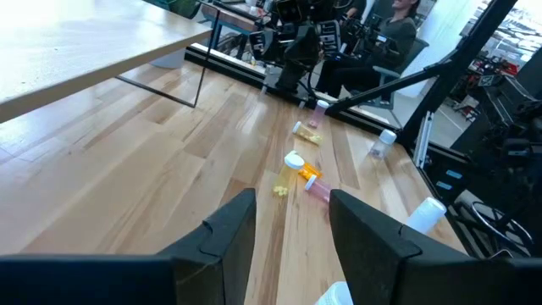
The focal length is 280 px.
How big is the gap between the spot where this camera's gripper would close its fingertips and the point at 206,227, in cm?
4.7

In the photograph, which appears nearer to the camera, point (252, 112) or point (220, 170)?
point (220, 170)

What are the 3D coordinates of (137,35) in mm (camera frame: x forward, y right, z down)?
(297, -148, -131)

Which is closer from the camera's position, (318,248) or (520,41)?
(318,248)

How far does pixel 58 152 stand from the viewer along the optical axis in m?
0.32

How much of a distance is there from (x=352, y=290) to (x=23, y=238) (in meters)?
0.28

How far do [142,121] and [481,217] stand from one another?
2.65m

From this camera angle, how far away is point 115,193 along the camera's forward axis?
298 millimetres

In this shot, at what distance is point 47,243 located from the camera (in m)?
0.23

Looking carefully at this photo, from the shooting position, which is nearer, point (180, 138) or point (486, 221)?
point (180, 138)

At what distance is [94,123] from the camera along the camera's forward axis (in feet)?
1.25

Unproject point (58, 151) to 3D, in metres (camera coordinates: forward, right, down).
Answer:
(0.317, -0.250, -0.004)

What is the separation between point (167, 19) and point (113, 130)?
175mm

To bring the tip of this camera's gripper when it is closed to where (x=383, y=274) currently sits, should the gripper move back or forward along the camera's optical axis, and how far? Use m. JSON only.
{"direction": "back", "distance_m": 0.044}

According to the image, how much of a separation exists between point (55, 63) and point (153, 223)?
0.17m

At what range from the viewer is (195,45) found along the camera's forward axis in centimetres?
77.2

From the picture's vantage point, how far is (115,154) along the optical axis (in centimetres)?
34.7

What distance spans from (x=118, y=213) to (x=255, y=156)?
228 mm

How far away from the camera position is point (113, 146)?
357 millimetres

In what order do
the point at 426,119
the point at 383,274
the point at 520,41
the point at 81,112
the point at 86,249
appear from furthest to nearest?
the point at 520,41
the point at 426,119
the point at 81,112
the point at 86,249
the point at 383,274

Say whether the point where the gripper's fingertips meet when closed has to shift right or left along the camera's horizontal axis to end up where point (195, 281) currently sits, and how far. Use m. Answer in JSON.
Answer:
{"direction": "left", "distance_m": 0.022}

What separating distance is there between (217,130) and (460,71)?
1.926 feet

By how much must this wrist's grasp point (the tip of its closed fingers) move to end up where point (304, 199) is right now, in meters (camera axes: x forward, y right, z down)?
(0.299, 0.037, 0.047)

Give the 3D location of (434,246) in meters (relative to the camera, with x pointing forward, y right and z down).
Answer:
(0.062, 0.037, 0.021)

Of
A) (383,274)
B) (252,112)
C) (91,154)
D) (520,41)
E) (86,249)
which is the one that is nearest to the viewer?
(383,274)

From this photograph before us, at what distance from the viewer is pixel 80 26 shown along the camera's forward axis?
261 millimetres

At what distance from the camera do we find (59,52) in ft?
0.67
